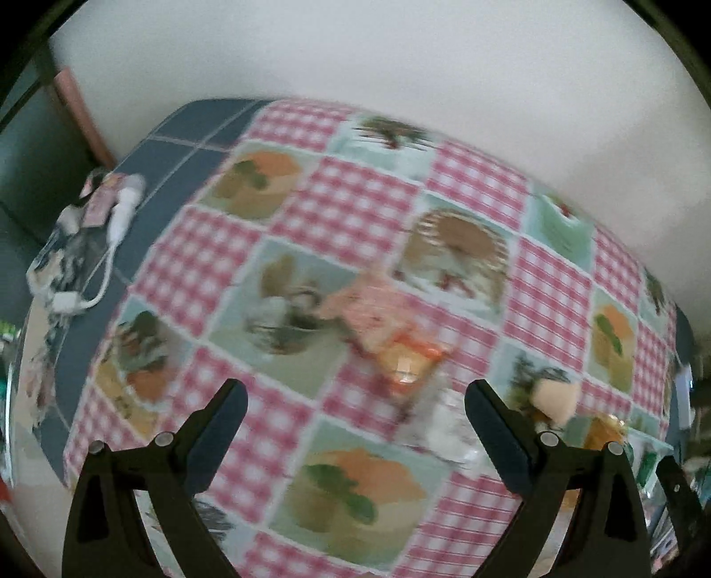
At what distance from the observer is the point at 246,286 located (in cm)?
24.0

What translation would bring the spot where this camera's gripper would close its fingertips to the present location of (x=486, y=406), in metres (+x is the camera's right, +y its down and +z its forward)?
(0.048, 0.002, -0.044)

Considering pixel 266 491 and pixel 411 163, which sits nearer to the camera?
pixel 266 491

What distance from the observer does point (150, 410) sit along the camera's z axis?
19.4cm

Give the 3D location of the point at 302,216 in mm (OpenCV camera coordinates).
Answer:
(-53, -92, 268)

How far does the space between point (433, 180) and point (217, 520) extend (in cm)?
41.0

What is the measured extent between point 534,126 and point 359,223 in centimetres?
26.8

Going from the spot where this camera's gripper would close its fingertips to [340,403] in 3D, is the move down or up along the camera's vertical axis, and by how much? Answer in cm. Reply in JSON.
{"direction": "down", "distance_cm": 4.3}

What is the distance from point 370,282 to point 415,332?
5.0 cm

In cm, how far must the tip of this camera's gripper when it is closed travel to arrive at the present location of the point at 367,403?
8.9

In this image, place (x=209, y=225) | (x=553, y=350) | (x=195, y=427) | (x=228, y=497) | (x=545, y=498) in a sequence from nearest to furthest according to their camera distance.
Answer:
(x=545, y=498), (x=195, y=427), (x=228, y=497), (x=553, y=350), (x=209, y=225)

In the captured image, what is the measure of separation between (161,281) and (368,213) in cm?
23.5

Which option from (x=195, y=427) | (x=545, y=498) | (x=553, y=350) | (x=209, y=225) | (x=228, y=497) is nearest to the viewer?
(x=545, y=498)

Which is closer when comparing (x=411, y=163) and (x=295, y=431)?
(x=295, y=431)

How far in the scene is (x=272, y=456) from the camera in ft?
0.620

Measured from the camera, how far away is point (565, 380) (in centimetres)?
21.2

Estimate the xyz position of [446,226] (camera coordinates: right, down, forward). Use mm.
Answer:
(96, -83, 265)

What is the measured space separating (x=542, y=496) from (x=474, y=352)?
190mm

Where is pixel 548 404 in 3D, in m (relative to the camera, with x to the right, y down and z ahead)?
(0.168, 0.086, 0.181)

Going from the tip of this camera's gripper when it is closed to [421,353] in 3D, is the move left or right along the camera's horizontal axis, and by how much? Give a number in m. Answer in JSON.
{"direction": "right", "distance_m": 0.049}

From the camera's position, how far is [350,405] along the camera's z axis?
207 mm

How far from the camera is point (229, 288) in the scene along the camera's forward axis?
239 mm

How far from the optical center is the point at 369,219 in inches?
10.49

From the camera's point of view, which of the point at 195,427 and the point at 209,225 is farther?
the point at 209,225

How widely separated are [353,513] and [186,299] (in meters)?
0.248

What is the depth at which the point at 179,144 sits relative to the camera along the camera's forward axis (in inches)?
13.03

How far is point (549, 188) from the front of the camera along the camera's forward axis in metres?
0.276
